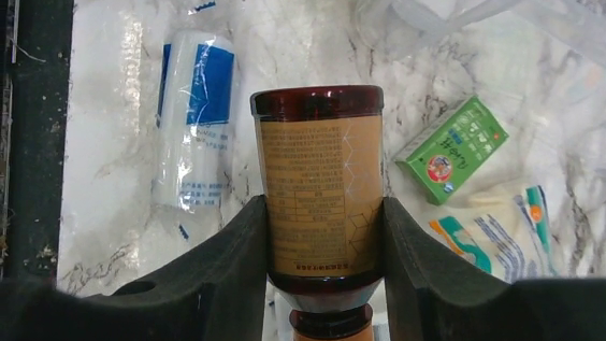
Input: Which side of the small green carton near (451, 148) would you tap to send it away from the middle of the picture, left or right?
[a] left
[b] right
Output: a
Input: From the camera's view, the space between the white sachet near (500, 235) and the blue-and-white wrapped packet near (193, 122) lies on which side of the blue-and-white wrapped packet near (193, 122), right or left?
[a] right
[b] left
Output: a
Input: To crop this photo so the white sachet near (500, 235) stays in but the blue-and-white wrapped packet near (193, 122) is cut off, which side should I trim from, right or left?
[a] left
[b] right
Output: a
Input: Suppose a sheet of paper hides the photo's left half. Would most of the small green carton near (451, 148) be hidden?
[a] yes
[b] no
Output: b
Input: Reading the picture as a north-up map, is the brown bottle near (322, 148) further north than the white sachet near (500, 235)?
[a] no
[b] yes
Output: b
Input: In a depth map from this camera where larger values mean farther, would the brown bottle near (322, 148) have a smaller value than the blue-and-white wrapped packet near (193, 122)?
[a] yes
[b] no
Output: a
